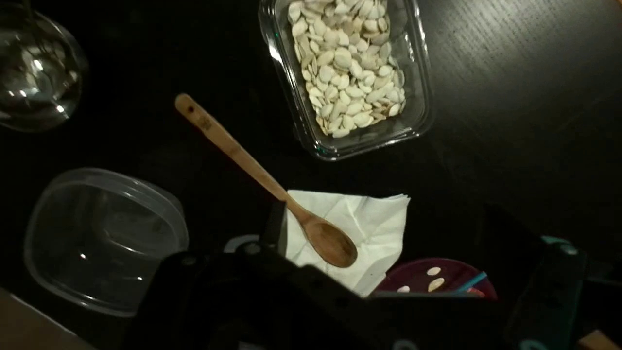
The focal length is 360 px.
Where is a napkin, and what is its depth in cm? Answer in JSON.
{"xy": [370, 218], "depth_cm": 45.1}
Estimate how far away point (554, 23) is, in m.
0.391
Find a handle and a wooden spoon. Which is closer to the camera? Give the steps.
Handle: pixel (186, 106), depth ≈ 41.8 cm
Wooden spoon: pixel (331, 242), depth ≈ 46.9 cm
Compare the depths: 41.8 < 46.9
Answer: handle
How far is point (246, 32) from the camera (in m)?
0.393
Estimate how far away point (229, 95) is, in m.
0.416
